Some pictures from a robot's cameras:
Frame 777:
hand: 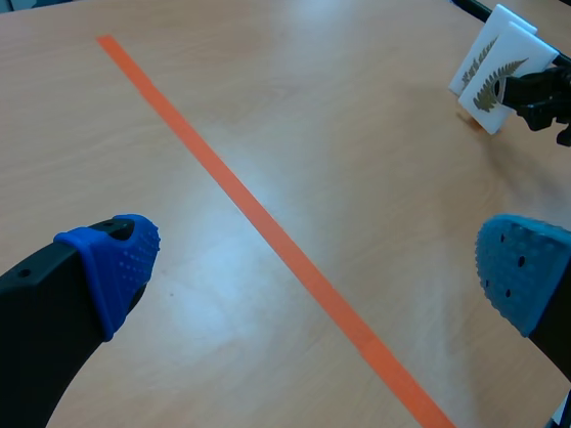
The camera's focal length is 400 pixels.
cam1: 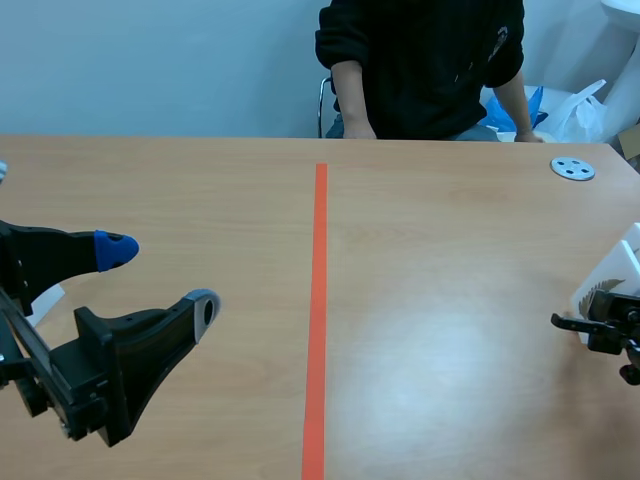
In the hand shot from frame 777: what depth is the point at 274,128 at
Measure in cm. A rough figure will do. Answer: 43
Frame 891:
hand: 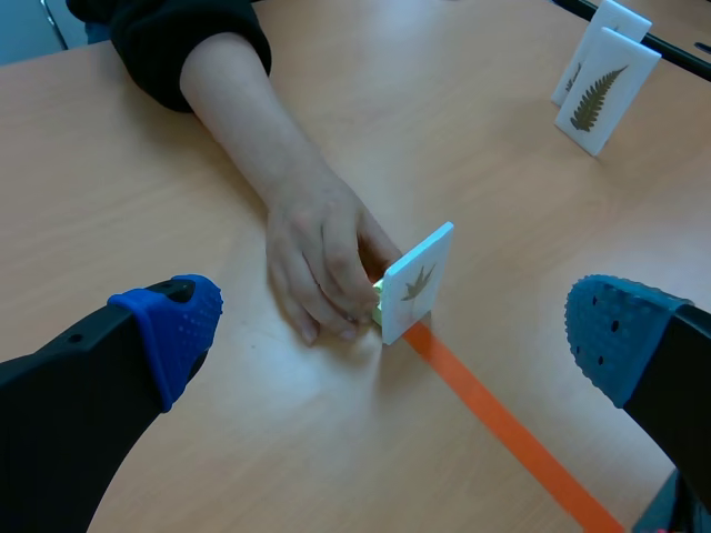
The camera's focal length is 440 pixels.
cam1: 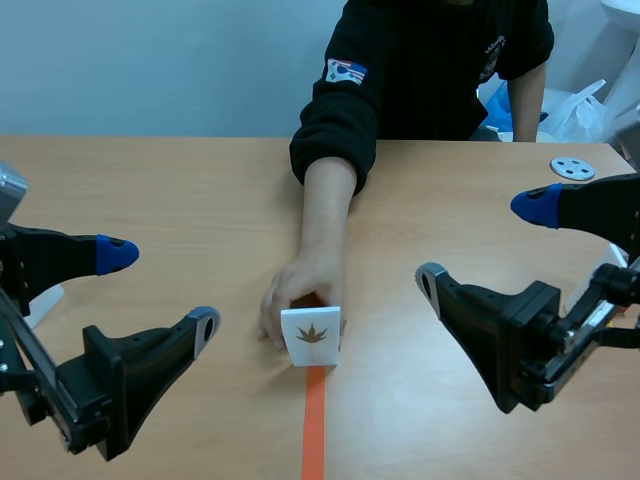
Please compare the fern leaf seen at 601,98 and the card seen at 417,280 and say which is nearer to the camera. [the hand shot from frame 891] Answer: card
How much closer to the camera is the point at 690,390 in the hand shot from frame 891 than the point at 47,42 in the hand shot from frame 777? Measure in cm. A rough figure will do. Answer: 37
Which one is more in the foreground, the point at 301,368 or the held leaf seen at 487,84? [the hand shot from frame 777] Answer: point at 301,368
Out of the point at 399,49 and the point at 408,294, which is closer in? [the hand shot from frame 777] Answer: point at 408,294
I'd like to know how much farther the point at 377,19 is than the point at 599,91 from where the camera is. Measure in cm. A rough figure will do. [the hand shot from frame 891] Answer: 14
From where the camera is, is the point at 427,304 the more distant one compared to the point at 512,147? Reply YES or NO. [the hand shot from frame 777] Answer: NO
